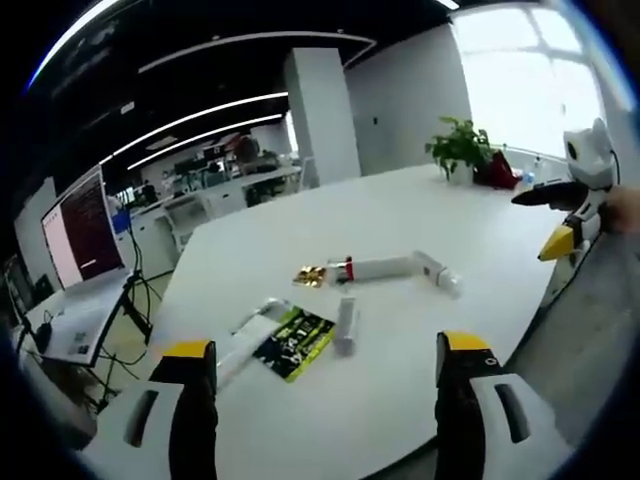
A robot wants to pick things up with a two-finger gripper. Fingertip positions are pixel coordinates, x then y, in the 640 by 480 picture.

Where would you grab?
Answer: [[332, 326], [364, 326]]

